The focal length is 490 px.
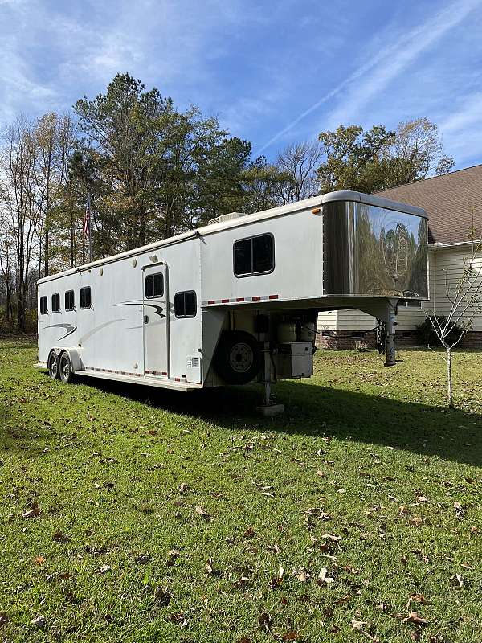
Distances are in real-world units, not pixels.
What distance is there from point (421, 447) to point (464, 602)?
138 inches

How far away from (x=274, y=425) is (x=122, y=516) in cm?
359

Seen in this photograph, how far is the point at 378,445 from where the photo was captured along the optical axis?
6.63 metres

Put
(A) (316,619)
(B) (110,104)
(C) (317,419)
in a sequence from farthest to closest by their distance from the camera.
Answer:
(B) (110,104)
(C) (317,419)
(A) (316,619)

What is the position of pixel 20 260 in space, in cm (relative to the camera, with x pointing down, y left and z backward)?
(-414, 1504, -3331)

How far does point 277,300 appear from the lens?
644cm

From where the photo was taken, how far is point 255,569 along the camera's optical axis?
11.8 feet

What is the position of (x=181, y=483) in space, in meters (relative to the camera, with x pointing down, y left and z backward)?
(1.75, 0.65, -5.29)

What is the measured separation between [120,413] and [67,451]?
227 cm

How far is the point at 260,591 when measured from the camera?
3338mm

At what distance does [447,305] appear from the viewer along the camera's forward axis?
18.3m

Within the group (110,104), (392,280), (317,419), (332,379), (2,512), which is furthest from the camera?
(110,104)

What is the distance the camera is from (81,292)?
38.9 feet

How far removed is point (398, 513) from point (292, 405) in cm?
460

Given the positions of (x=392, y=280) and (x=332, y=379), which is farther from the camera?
(x=332, y=379)

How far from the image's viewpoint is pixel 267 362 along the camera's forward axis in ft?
26.5

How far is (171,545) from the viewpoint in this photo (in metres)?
3.96

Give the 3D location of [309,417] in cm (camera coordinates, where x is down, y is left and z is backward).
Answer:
(161, -115, -820)

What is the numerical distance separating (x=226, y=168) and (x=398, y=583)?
30.0 metres

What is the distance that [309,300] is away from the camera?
6.25 m

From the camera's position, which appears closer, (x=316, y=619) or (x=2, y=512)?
(x=316, y=619)

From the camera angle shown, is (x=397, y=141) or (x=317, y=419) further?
(x=397, y=141)

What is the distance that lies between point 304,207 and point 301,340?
284cm
